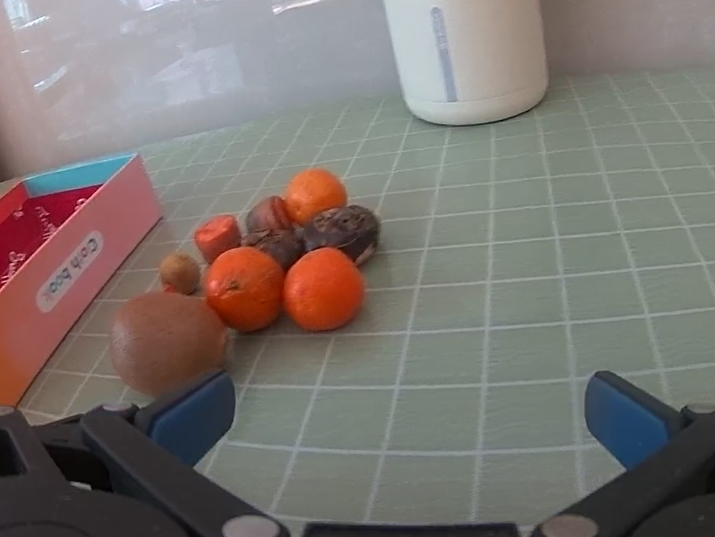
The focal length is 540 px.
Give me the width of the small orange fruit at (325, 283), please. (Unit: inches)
approx. 1.6in
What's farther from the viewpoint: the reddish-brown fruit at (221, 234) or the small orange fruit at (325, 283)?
the reddish-brown fruit
